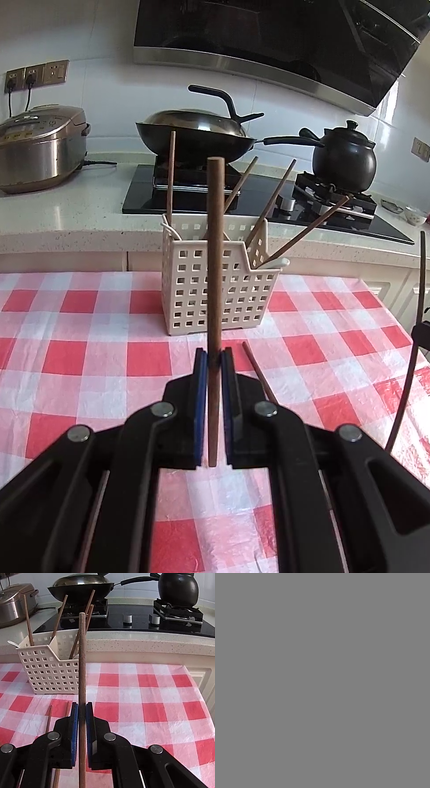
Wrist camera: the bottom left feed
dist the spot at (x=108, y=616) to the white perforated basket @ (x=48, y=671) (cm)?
around 39.6cm
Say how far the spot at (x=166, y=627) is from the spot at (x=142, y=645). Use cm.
around 16.4cm
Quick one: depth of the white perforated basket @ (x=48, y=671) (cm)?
around 32.8cm
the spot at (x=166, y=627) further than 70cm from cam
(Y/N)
N
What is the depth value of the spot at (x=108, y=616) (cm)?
around 59.7cm
